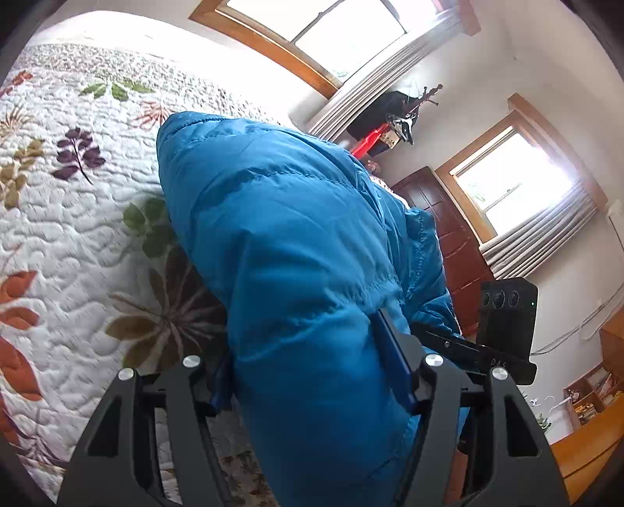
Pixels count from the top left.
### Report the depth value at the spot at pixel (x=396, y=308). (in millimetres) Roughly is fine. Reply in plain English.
Roughly 117 mm.

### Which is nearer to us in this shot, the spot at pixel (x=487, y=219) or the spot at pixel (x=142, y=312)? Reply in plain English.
That's the spot at pixel (x=142, y=312).

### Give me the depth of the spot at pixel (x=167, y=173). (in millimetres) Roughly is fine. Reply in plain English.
Around 131 mm.

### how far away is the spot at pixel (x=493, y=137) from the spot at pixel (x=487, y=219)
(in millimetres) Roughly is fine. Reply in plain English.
Approximately 995 mm.

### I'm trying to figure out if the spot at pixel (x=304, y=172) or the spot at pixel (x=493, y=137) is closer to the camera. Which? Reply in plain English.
Should be the spot at pixel (x=304, y=172).

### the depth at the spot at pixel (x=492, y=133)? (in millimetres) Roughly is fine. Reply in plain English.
Close to 1894 mm.

